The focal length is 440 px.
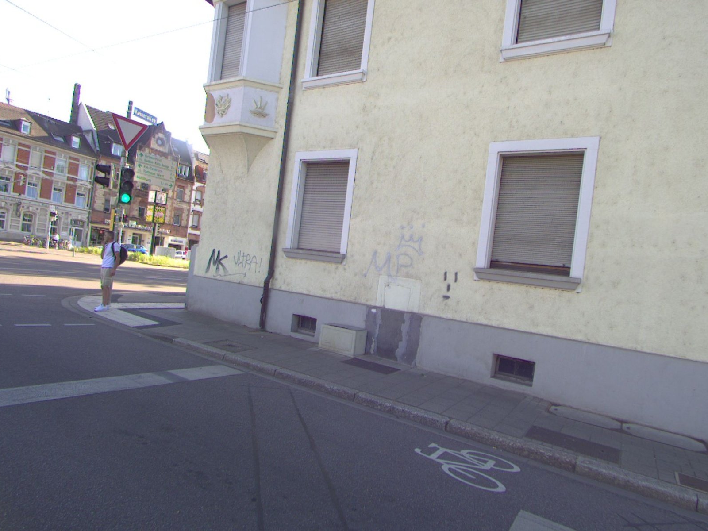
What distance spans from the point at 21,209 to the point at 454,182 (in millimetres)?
57943

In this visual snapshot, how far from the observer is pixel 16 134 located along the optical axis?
4923cm

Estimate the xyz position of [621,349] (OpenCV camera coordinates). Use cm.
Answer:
(353, 106, 558)

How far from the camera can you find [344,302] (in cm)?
808

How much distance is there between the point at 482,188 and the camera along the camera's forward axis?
22.4ft

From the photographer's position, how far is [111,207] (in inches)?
2291

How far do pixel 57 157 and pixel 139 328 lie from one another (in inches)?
2187

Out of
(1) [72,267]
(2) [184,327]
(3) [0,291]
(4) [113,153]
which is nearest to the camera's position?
(2) [184,327]

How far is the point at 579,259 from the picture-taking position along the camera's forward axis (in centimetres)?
598

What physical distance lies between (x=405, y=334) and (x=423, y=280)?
0.92 meters

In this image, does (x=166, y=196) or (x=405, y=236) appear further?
(x=166, y=196)

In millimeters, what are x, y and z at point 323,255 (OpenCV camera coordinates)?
(-568, -187, 8273)

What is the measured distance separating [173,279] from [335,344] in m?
17.2

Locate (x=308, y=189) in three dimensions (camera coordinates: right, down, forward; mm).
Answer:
(-927, -1488, 8994)

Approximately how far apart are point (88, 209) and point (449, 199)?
196 ft

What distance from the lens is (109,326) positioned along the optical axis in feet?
26.9

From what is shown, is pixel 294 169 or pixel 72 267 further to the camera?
pixel 72 267

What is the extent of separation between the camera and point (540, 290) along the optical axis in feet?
20.5

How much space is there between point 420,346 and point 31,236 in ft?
190

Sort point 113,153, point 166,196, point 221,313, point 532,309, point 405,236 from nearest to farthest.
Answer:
point 532,309 → point 405,236 → point 221,313 → point 166,196 → point 113,153

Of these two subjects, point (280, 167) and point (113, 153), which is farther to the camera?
point (113, 153)

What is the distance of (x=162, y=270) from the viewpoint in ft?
93.1

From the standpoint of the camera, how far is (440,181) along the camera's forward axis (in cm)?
721
